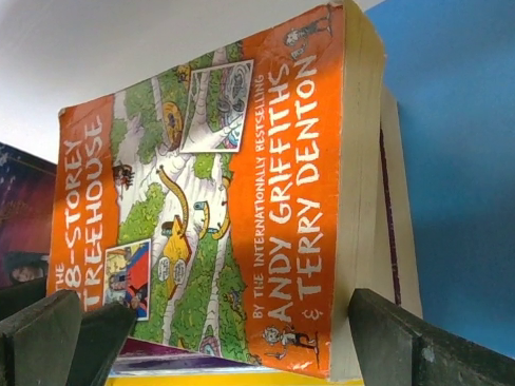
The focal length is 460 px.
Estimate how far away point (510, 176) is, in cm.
18.6
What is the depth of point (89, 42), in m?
0.430
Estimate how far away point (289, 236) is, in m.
0.157
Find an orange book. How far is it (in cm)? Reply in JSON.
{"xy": [217, 217], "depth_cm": 18.2}
